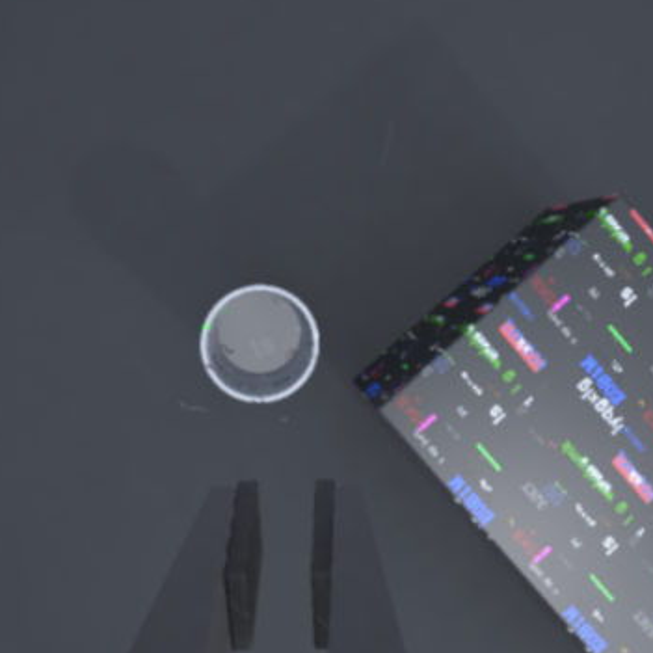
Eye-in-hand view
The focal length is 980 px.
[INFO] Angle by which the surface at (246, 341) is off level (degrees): 0°
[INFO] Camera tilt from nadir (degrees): 5°
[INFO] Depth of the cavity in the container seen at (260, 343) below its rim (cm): 6.3 centimetres
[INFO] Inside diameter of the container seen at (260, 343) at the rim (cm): 3.7 centimetres
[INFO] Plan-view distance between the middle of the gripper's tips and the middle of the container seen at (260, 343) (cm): 0.7 centimetres
